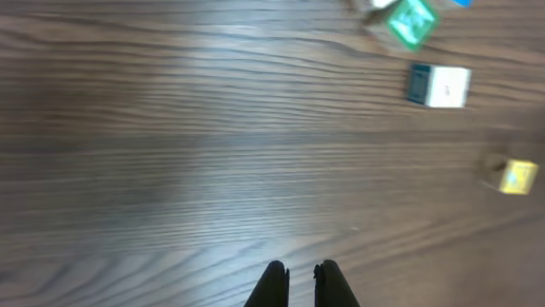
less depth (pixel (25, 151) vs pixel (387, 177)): Pixel (25, 151)
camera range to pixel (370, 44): 25.3 cm
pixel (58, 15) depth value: 20.5 cm
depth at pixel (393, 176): 29.3 cm
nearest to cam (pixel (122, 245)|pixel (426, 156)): Pixel (122, 245)
